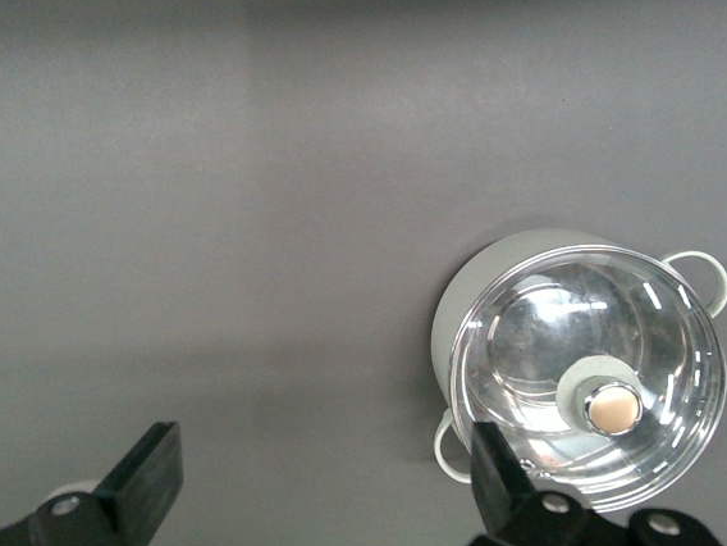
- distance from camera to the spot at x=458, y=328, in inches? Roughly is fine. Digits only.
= 17
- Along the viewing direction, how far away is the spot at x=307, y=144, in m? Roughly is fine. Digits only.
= 0.54
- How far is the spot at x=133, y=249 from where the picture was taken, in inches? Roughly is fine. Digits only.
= 22
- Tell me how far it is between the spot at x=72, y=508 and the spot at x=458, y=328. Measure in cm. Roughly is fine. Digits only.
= 37
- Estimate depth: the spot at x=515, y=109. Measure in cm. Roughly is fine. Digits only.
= 54
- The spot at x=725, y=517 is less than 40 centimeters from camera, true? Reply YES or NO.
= NO
